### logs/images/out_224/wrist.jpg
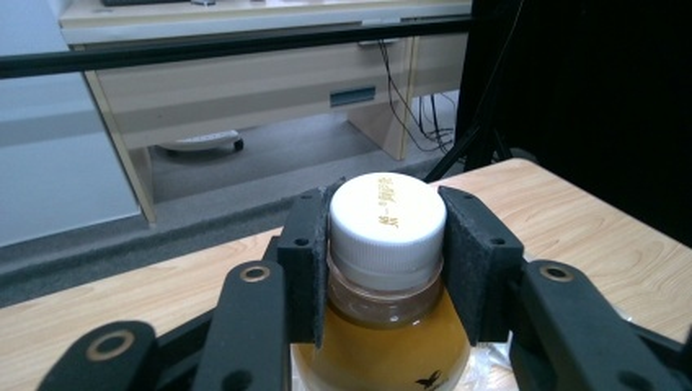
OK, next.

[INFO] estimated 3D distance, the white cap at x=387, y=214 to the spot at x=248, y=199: 1512 millimetres
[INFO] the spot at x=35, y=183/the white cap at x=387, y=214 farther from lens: the spot at x=35, y=183
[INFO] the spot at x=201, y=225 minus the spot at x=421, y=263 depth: 1306 millimetres
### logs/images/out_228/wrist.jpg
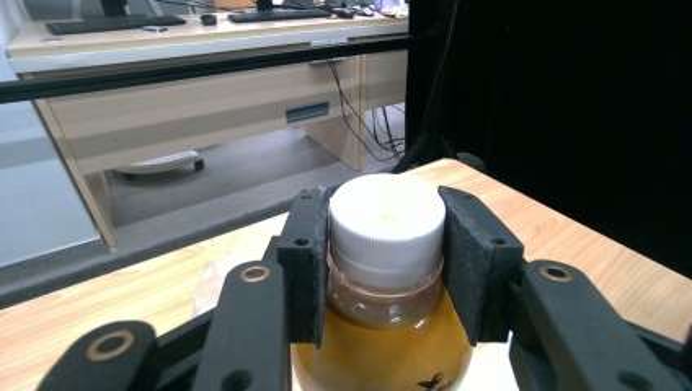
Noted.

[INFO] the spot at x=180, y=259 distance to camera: 476 millimetres
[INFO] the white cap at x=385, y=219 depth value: 90 millimetres
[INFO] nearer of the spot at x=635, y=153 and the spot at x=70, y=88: the spot at x=70, y=88
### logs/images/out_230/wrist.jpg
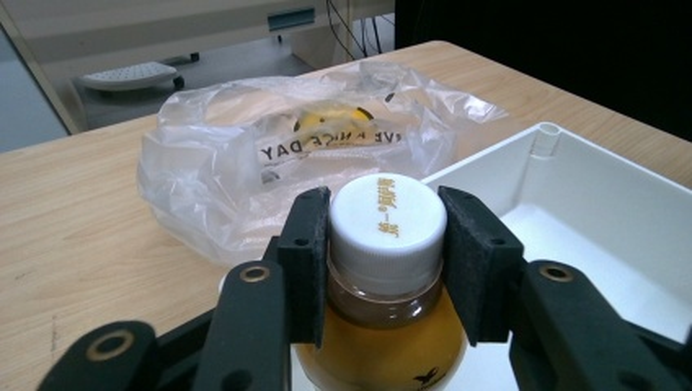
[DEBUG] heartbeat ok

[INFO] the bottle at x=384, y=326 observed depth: 90 millimetres
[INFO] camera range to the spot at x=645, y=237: 267 millimetres
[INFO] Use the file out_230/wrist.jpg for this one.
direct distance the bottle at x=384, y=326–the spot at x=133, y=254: 278 millimetres
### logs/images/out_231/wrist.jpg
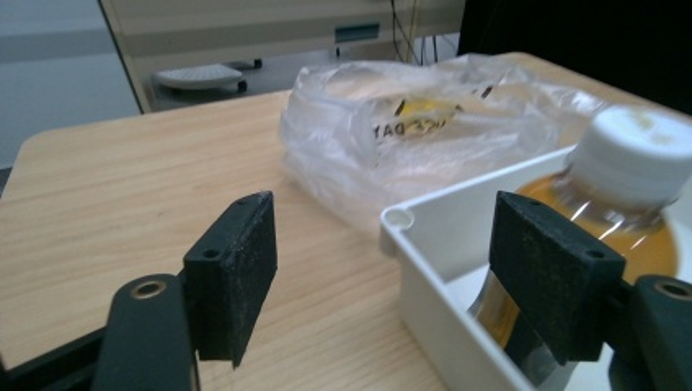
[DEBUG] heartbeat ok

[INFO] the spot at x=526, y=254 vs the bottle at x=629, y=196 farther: the bottle at x=629, y=196
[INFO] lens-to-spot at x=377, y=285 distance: 259 millimetres
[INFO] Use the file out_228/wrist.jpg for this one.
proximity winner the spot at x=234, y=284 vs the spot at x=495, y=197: the spot at x=234, y=284
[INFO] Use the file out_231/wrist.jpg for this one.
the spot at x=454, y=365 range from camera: 186 millimetres
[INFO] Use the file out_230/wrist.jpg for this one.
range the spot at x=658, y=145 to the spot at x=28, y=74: 1555 millimetres
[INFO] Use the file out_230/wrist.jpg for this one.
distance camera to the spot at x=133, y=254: 294 millimetres
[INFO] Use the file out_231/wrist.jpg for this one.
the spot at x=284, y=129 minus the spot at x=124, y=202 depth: -44 millimetres
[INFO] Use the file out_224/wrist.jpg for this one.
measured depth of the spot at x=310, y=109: 1470 millimetres
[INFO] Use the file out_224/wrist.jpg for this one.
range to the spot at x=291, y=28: 1201 millimetres
